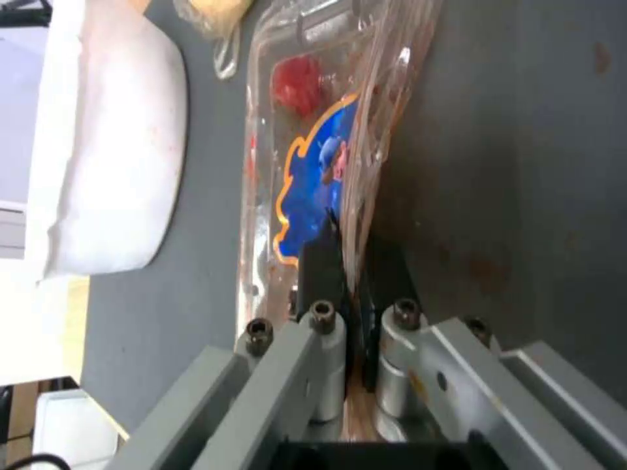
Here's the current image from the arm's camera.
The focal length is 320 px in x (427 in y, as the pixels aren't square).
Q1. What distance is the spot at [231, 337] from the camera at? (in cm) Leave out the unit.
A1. 21.8

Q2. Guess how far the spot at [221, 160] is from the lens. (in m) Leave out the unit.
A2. 0.241

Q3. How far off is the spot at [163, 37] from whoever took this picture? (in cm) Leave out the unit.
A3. 30.3

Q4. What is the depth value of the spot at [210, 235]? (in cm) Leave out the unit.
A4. 24.4

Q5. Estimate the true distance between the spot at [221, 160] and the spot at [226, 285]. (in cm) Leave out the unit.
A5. 7.2

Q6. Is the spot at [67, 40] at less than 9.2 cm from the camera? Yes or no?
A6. no

